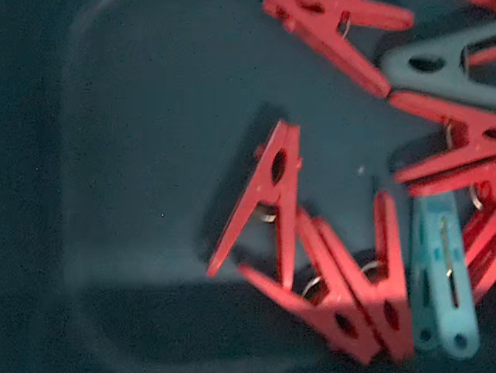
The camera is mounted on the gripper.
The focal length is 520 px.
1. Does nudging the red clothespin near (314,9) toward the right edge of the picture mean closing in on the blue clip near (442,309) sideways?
yes
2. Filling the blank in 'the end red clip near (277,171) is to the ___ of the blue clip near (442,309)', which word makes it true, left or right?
left
